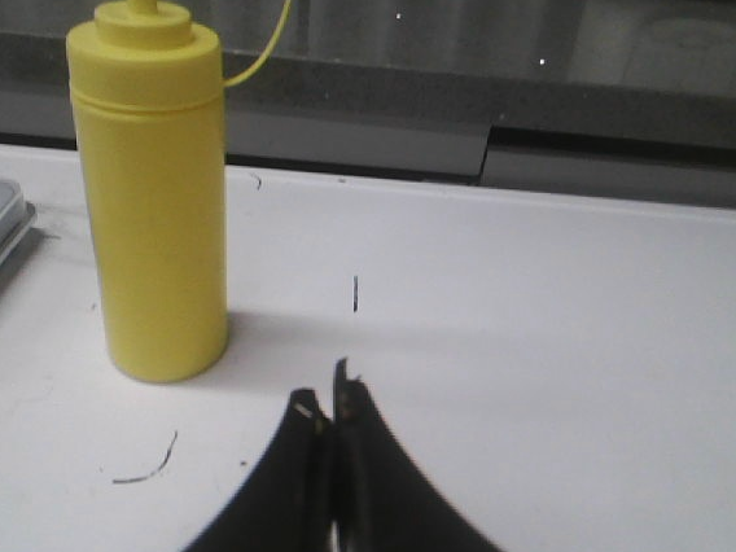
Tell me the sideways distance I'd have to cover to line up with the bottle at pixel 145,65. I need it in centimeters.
6.8 cm left

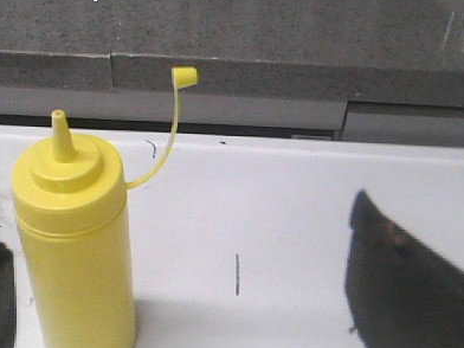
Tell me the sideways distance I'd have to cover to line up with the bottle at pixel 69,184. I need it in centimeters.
5.2 cm left

